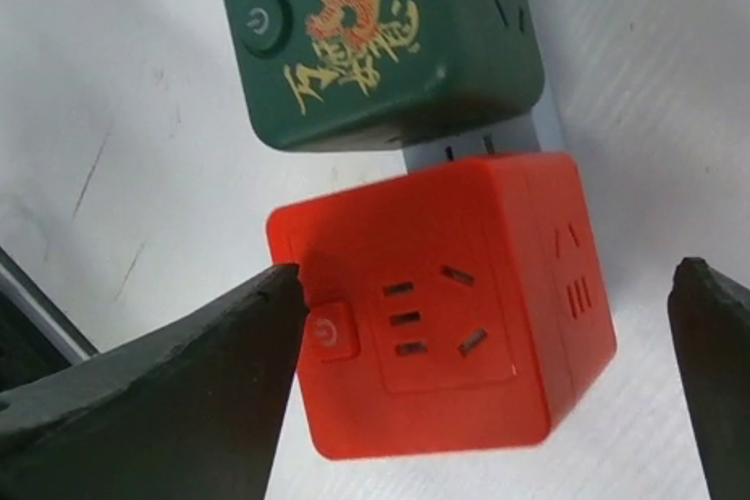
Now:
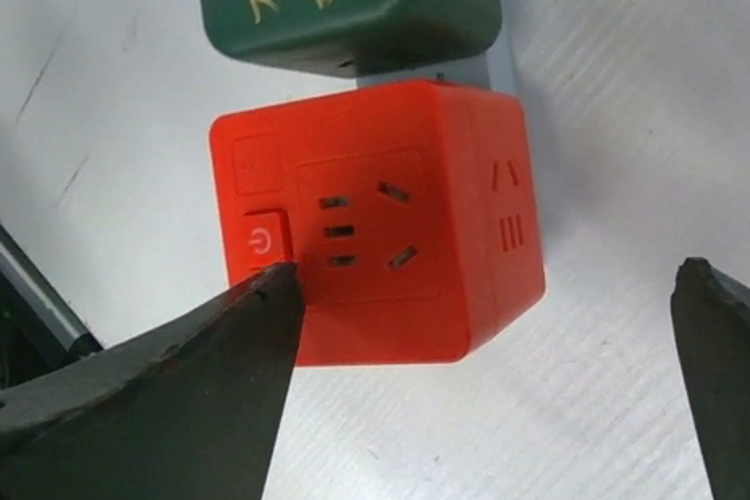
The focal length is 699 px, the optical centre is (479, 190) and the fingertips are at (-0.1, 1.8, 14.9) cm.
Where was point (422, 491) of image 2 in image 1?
out of view
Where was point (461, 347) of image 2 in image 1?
[543, 429]
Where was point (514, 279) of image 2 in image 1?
[587, 344]
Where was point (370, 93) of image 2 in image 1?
[423, 176]
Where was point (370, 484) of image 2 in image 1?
out of view
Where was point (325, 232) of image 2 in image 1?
[391, 320]
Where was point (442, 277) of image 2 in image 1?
[515, 358]
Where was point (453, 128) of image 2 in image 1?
[510, 202]
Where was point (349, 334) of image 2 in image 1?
[427, 422]
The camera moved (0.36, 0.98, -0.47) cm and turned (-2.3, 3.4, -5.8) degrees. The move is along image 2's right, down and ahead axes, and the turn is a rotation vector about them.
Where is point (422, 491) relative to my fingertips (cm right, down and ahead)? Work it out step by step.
Same point in image 1: out of view, so can't triangulate
Depth ≈ 24.7 cm
Right of the camera = (x − centre x) × depth ÷ focal length = (422 − 479) × 24.7 ÷ 699 = -2.0 cm
Down from the camera = (y − centre y) × depth ÷ focal length = (491 − 190) × 24.7 ÷ 699 = 10.6 cm
Offset = (right, down, depth) − fingertips = (-2.0, 10.6, 24.7) − (-0.1, 1.8, 14.9) = (-1.9, 8.8, 9.8) cm
Would closing now pinch that exact spot? no
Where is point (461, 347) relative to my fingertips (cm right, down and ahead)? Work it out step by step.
Same point in image 1: (543, 429)
Lens distortion: small
With the camera's turn undone = (543, 429) rotated by (2.3, -3.4, 5.8) degrees = (478, 401)
Parallax in y = 401 − 347 = 54 px
Pixels from centre = 401 − 190 = 211 px
Depth = (focal length × move down − pixels from centre × move ahead) ÷ parallax = (699 × 0.98 − 211 × (-0.47)) ÷ 54 = (685.02 − (-99.17)) ÷ 54 = 784.19 ÷ 54 = 14.5 cm
Right of the camera = (x − centre x) × depth ÷ focal length = (461 − 479) × 14.5 ÷ 699 = -0.4 cm
Down from the camera = (y − centre y) × depth ÷ focal length = (347 − 190) × 14.5 ÷ 699 = 3.3 cm
Offset = (right, down, depth) − fingertips = (-0.4, 3.3, 14.5) − (-0.1, 1.8, 14.9) = (-0.3, 1.5, -0.4) cm
Would closing now pinch that exact spot? yes
